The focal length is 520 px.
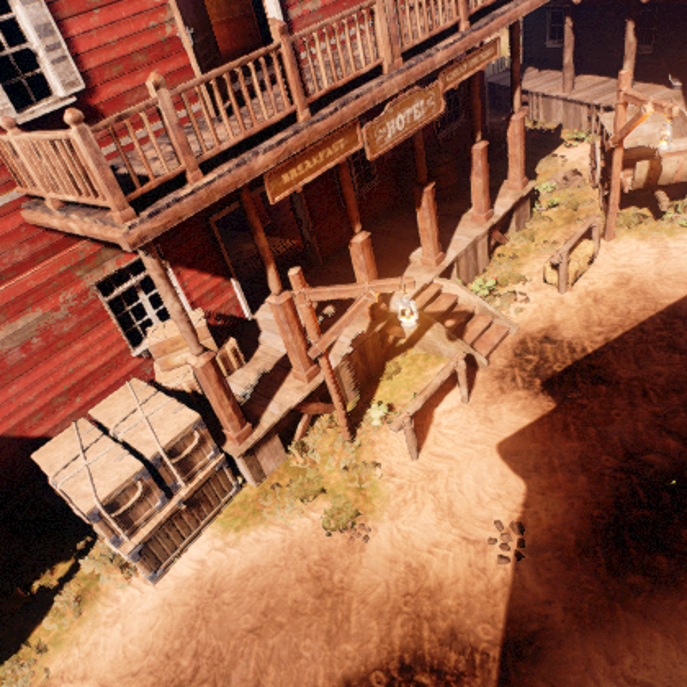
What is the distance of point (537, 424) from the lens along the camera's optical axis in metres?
8.49

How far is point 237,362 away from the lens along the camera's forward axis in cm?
974

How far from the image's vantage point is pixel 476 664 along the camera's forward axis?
578cm

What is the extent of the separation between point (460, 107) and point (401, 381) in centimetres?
922

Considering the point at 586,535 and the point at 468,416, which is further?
the point at 468,416

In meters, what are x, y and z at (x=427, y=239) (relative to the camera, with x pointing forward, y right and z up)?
(10.94, 1.67, 2.05)

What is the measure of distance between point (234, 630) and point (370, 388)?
4.94m

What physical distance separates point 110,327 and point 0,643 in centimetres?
522

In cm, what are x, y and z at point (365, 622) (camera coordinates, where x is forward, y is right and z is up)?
(643, 28, -359)

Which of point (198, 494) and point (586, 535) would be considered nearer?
point (586, 535)

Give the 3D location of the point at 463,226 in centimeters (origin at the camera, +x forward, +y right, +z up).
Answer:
(1237, 270, 260)

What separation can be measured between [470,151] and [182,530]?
9.37 m

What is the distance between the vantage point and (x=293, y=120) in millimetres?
7482

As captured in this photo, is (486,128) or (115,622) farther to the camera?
(486,128)

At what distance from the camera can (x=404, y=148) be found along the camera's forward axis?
14.0m

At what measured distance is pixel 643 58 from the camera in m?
17.1

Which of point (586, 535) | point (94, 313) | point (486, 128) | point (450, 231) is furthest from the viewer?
point (486, 128)

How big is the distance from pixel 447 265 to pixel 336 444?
15.2ft

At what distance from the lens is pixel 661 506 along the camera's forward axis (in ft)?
22.7

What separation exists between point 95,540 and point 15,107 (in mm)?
6757

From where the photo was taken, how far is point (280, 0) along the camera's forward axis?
1023 centimetres

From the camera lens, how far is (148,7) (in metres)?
8.44

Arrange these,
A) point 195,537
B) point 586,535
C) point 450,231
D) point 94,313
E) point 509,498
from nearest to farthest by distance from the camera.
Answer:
point 586,535 < point 509,498 < point 195,537 < point 94,313 < point 450,231
